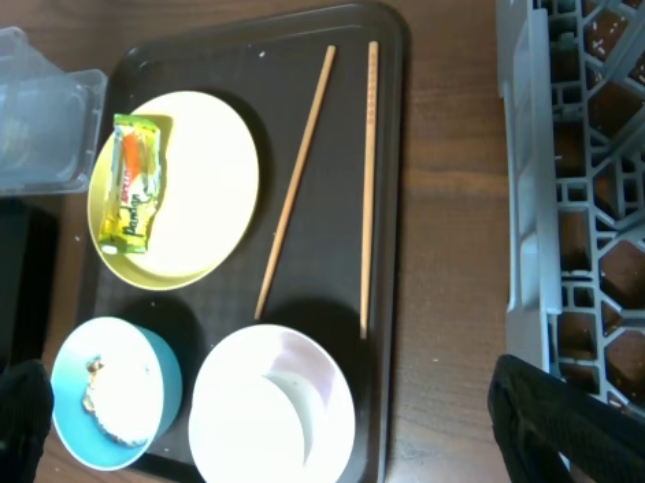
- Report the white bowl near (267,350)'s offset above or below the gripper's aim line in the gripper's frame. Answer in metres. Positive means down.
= 0.14
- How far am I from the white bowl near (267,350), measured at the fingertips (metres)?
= 0.24
